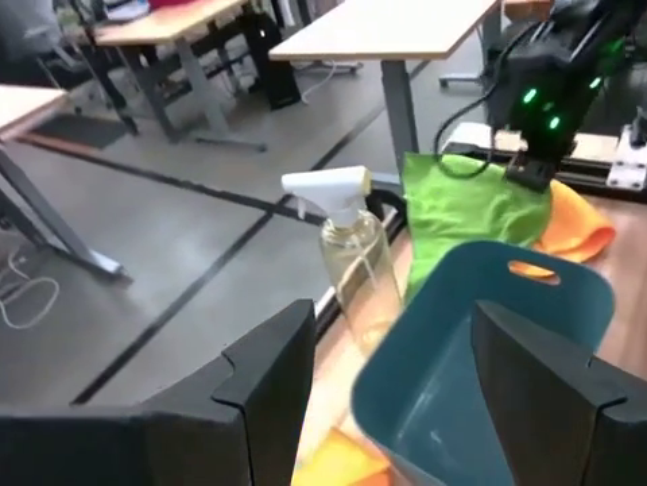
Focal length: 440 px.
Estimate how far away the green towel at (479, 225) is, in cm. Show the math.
Actual size ≈ 21.3 cm
Endpoints: (408, 227), (546, 224)
Size in the image = √((546 - 408)² + (227 - 224)²) = 138 px
Depth = focal length × actual size / size in the image = 440 × 21.3 / 138 = 67.9 cm
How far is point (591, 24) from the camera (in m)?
0.446
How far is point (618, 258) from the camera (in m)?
0.615
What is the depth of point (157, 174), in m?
3.171
